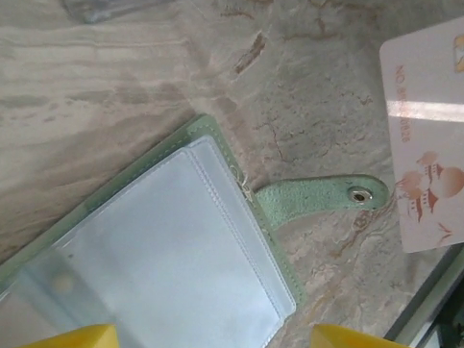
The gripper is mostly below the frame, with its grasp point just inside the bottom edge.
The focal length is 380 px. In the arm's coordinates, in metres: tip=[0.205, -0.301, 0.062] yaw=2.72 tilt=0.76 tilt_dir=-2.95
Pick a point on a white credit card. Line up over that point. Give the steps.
White credit card: at (448, 70)
Where the gripper would land: (128, 299)
Gap right in the image ≈ 0.082 m
Gap up in the image ≈ 0.077 m
Image right, in the arm's axes = (cos(yaw), sin(yaw)) = (cos(2.72), sin(2.72)) = (-0.912, 0.409)
Image up, in the arm's axes = (-sin(yaw), cos(yaw)) = (-0.409, -0.912)
Move = gap right × image right + gap up × image up = 0.082 × (-0.912, 0.409) + 0.077 × (-0.409, -0.912) = (-0.106, -0.037) m
New position = tip + move = (0.205, -0.301) + (-0.106, -0.037) = (0.099, -0.338) m
Length of the move = √((-0.106)² + (-0.037)²) = 0.112 m
Lined up before moving (within 0.02 m)? 0.112 ≥ 0.02, so no
